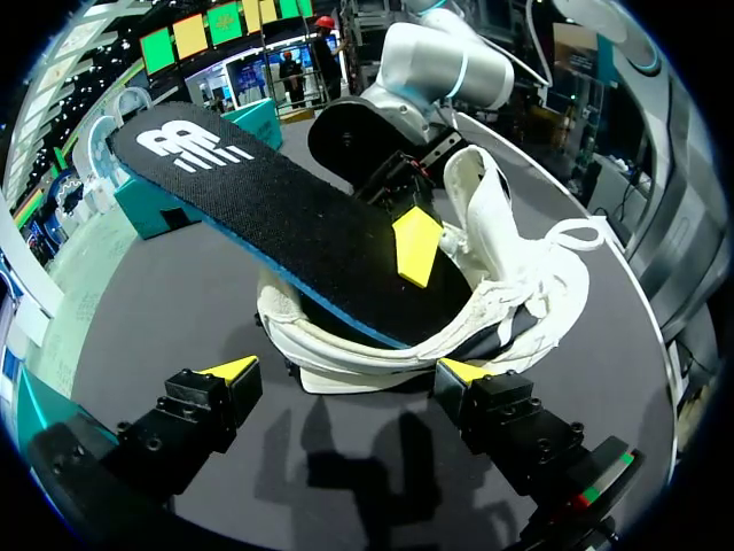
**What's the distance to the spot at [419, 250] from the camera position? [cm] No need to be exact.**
The camera is 13 cm from the spot at [419, 250].

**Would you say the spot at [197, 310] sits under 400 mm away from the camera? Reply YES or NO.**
YES

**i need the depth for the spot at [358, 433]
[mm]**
The camera is 155 mm from the spot at [358, 433].

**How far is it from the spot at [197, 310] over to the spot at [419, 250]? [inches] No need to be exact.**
My estimate is 10 in.

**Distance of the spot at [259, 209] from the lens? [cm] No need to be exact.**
Maybe 9 cm.

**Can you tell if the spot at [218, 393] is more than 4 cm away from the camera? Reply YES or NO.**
YES

